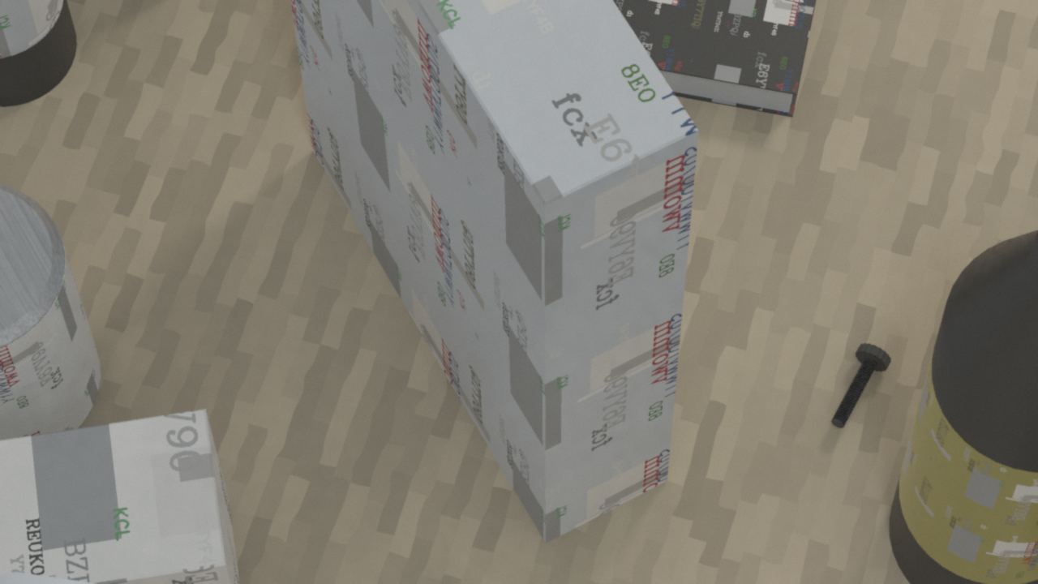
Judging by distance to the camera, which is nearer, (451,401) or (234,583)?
(234,583)

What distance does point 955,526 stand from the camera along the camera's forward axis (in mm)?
1114

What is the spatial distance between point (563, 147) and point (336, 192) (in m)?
0.334

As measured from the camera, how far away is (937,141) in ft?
4.199

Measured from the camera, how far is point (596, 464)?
115.4 cm

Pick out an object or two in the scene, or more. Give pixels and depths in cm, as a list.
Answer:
- box (520, 221): 98.2 cm

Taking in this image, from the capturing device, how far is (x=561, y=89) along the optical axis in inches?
37.77

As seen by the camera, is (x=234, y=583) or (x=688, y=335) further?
(x=688, y=335)

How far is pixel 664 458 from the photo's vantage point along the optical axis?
118.8 cm

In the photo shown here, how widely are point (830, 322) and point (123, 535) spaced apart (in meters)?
0.317

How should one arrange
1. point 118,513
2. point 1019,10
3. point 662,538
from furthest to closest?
1. point 1019,10
2. point 662,538
3. point 118,513

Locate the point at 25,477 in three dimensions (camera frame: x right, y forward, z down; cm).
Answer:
(-18.4, 111.6, 6.9)

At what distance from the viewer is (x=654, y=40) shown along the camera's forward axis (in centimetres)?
128.0

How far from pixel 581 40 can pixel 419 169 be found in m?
0.142

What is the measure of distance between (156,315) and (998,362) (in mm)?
392

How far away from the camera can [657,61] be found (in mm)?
1275

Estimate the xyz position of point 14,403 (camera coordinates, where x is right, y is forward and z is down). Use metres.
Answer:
(-0.197, 1.167, 0.043)

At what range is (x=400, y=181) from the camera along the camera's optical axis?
3.726 feet
